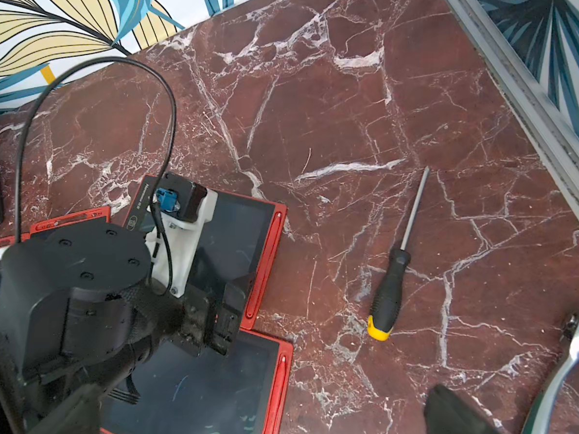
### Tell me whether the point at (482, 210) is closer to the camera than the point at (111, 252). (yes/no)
No.

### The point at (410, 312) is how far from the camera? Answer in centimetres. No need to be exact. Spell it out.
Thirty-five centimetres.

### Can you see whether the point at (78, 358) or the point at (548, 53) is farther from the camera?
The point at (548, 53).

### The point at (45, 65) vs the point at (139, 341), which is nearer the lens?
The point at (139, 341).

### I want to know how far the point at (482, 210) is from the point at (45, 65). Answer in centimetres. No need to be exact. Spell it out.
Seventy-one centimetres.

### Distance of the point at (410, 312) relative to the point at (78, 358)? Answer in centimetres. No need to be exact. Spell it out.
Thirty centimetres.

